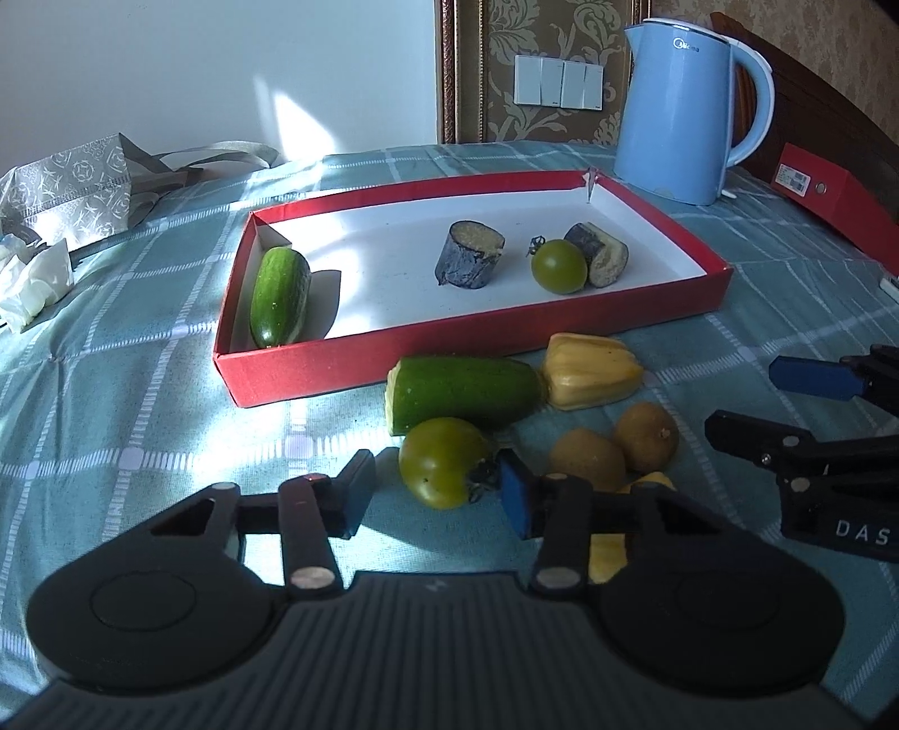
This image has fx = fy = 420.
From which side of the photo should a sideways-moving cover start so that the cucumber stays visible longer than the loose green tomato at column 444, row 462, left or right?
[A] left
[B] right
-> [B]
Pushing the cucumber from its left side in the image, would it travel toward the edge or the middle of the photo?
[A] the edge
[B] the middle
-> [B]
